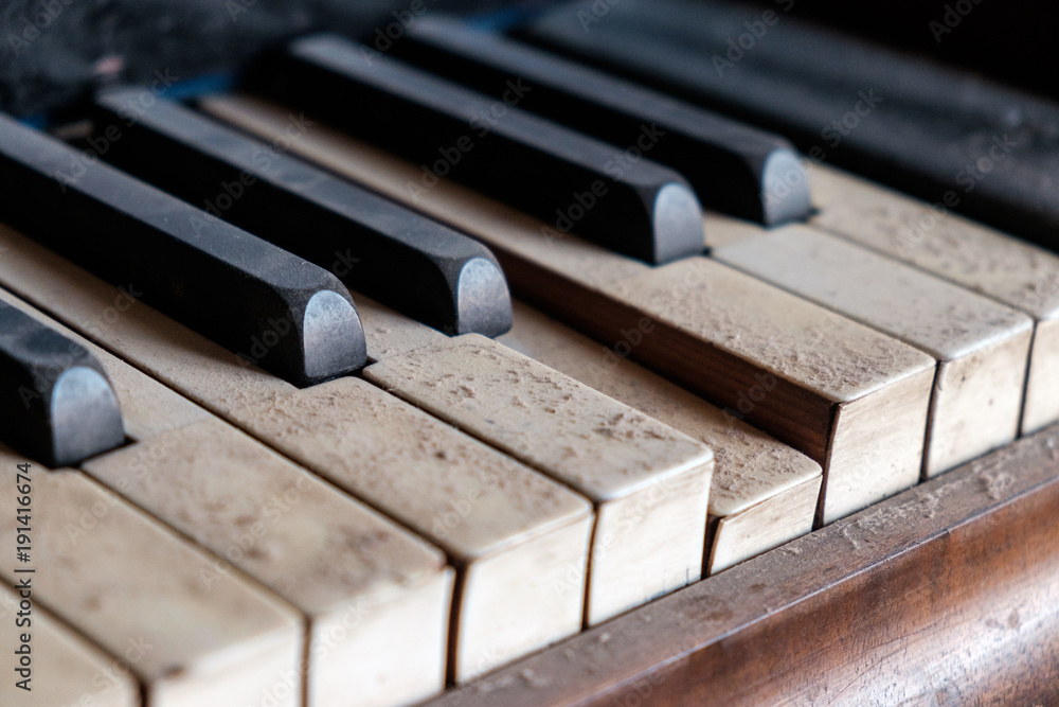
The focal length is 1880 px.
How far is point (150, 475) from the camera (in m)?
0.208
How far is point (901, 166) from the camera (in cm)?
30.3
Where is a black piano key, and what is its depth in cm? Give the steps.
Location: (487, 146)
Opposite edges: (265, 60), (700, 235)
Size in the image = √((700 - 265)² + (235 - 60)²) = 469 px
Actual size ≈ 7.2 cm
Distance from the camera = focal length · actual size / size in the image = 1880 · 7.2 / 469 = 28.9 cm
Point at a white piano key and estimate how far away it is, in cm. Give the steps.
Location: (912, 320)
Opposite edges: (718, 225), (1020, 409)
Size in the image = √((1020 - 718)² + (409 - 225)²) = 354 px
Actual size ≈ 4.9 cm
Distance from the camera = focal length · actual size / size in the image = 1880 · 4.9 / 354 = 26.0 cm
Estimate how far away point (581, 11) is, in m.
0.351
